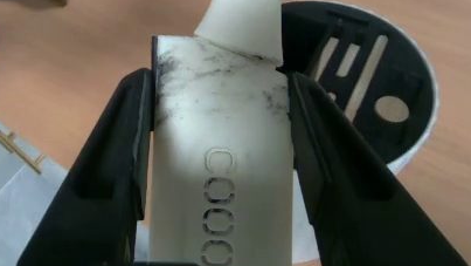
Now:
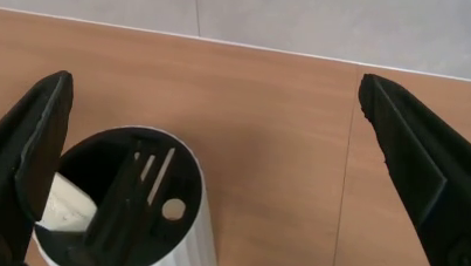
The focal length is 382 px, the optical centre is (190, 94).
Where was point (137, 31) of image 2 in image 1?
out of view
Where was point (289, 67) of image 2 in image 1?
out of view
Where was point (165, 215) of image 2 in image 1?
[380, 113]
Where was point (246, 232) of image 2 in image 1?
hidden
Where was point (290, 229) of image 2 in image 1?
[457, 164]
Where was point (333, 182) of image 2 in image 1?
out of view
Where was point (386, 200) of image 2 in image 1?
out of view
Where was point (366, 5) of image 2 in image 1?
out of view
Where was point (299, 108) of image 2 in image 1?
out of view
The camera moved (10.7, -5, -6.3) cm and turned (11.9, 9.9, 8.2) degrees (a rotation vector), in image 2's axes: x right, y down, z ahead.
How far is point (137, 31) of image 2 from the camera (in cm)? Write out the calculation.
Same point in image 1: out of view, so can't triangulate
Depth ≈ 85.5 cm
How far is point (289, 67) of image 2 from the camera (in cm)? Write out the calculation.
Same point in image 1: out of view, so can't triangulate
Depth ≈ 72.9 cm
